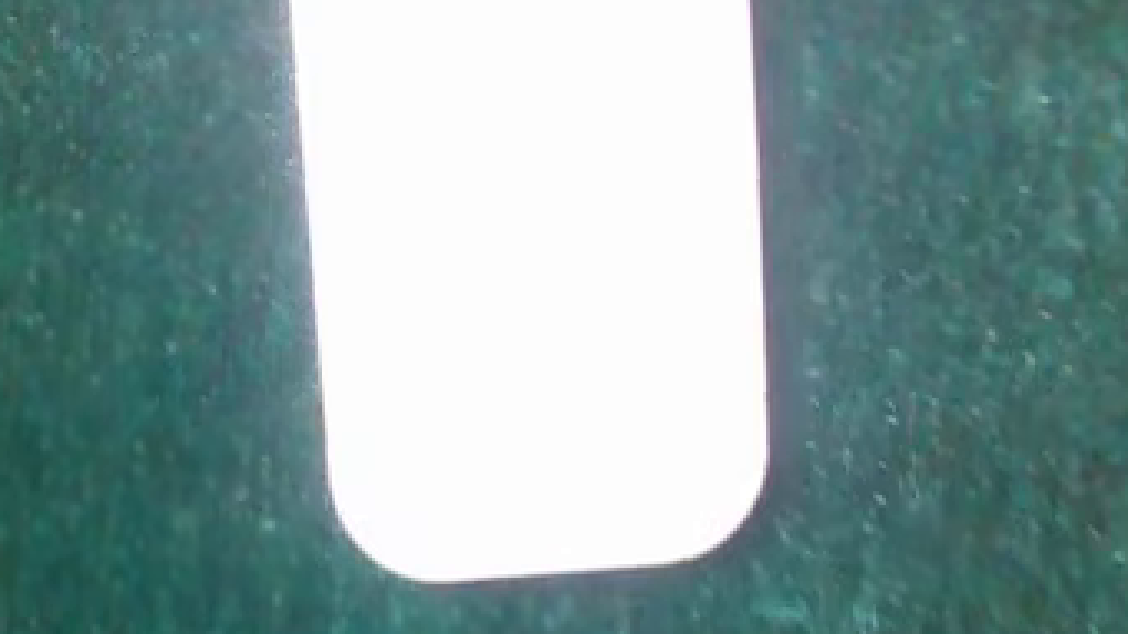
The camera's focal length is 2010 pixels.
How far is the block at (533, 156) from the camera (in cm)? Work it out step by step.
Actual span ~ 6.7 cm
Opposite edges: (304, 173), (757, 141)
Apparent span = sqrt((757 - 304)**2 + (173 - 141)**2) = 454 px
Depth = focal length * actual span / apparent span = 2010 * 6.7 / 454 = 29.7 cm
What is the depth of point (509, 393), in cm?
30.0
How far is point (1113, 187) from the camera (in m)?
0.31
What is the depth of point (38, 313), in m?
0.31
